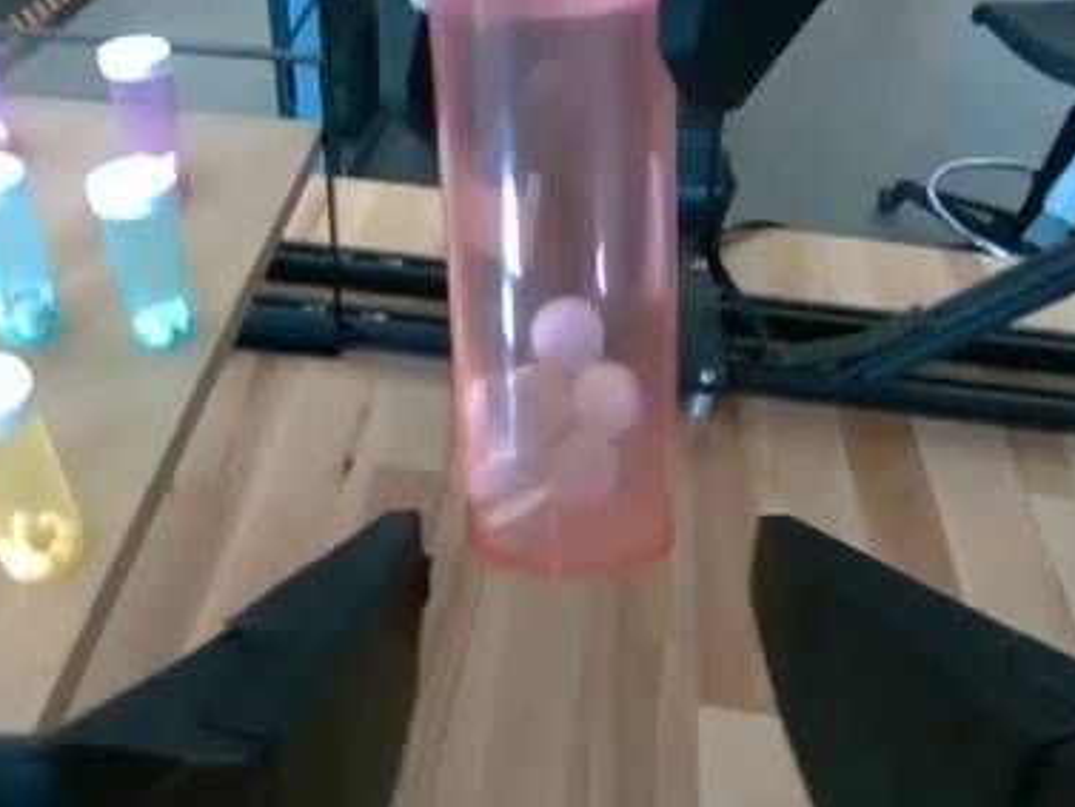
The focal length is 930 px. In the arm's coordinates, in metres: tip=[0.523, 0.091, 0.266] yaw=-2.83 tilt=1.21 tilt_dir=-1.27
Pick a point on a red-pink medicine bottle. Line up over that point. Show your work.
Red-pink medicine bottle: pixel (560, 278)
Spot straight below the gripper: (607, 559)
Error right in the image ≈ -0.009 m
Error up in the image ≈ 0.003 m
Image right, in the arm's axes = (cos(yaw), sin(yaw)) = (cos(-2.83), sin(-2.83)) = (-0.952, -0.307)
Image up, in the arm's axes = (-sin(yaw), cos(yaw)) = (0.307, -0.952)
Move = error right × image right + error up × image up = -0.009 × (-0.952, -0.307) + 0.003 × (0.307, -0.952) = (0.009, 0.000) m
Target = tip + move = (0.523, 0.091) + (0.009, 0.000) = (0.532, 0.091) m
Length of the move = √(0.009² + 0.000²) = 0.009 m
Lined up already (within 0.02 m)? 0.009 < 0.02, so yes
